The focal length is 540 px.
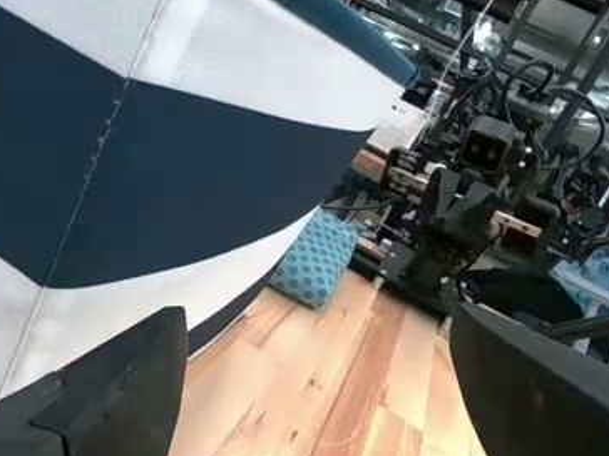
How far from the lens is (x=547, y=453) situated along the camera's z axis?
77mm

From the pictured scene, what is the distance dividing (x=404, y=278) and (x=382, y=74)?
1.887ft

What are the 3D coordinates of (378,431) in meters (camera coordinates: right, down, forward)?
(0.059, 0.164, 0.437)

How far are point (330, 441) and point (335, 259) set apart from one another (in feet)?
0.873

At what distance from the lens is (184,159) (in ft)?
0.492

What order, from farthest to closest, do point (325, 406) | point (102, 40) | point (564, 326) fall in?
point (564, 326), point (325, 406), point (102, 40)

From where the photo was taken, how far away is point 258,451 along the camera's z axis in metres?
0.352

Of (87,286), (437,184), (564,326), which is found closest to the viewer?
(87,286)

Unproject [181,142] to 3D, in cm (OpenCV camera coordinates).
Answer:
(-3.3, -2.3, 14.4)

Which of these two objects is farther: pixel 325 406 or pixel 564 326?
pixel 564 326

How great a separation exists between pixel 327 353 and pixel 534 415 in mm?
445

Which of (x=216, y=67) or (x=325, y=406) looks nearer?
(x=216, y=67)

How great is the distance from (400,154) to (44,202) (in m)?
0.520

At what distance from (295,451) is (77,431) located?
1.106 ft

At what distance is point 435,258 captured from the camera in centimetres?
74.9

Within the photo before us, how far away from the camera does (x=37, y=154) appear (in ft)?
0.429

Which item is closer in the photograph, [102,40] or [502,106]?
[102,40]

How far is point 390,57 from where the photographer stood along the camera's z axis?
0.218 meters

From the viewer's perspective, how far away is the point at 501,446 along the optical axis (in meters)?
0.089

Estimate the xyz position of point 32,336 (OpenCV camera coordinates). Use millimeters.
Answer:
(-78, 31, 151)

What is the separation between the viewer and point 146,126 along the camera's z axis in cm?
12.9

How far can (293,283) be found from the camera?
0.585 meters
